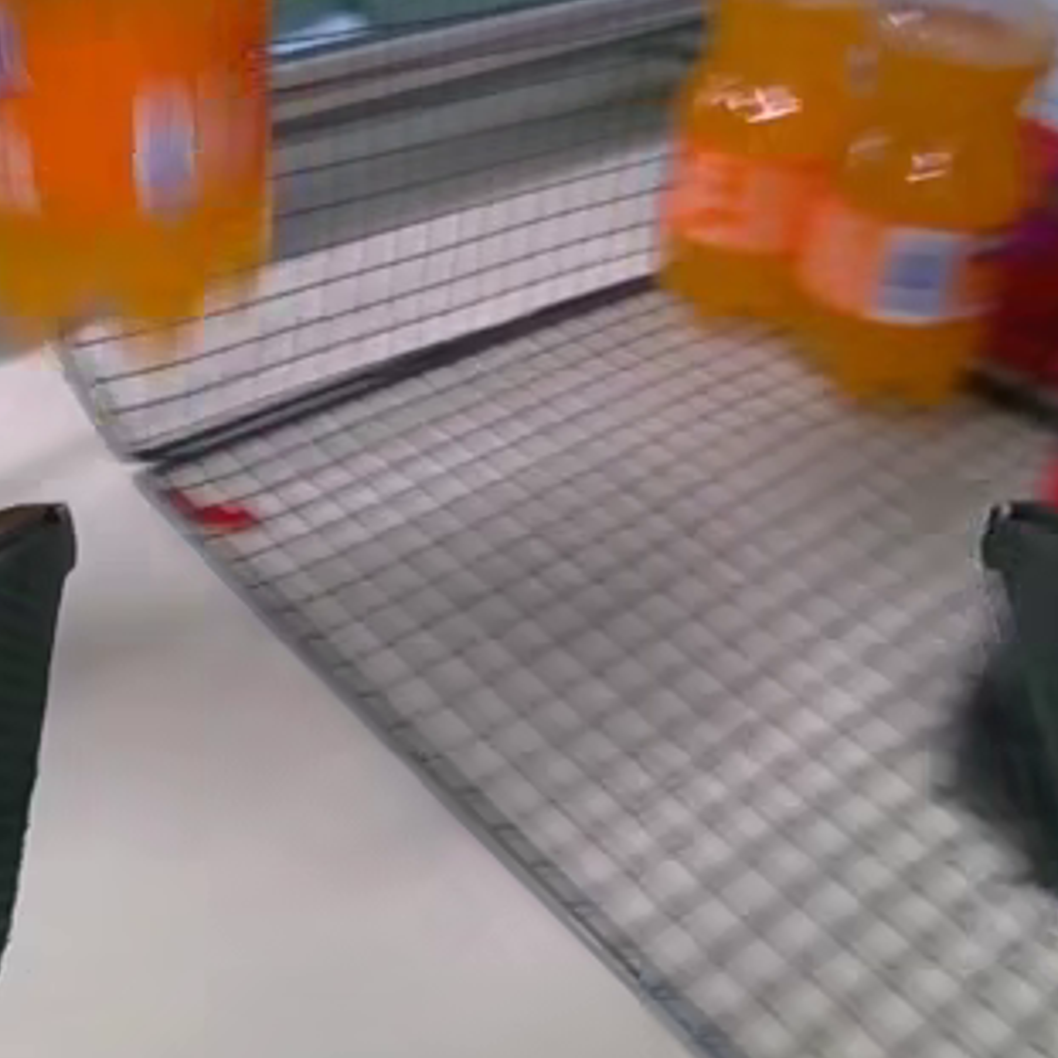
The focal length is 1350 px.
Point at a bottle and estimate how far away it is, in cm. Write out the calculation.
Position in the image: (903, 243)
Endpoints: (868, 115), (1028, 164)
Apparent size = sqrt((1028 - 868)^2 + (164 - 115)^2) = 167 px
Real size: about 5.3 cm
Distance from the camera = focal length * real size / apparent size = 1350 * 5.3 / 167 = 42.8 cm
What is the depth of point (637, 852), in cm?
29.4
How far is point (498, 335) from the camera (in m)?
0.477
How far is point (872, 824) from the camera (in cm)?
30.3
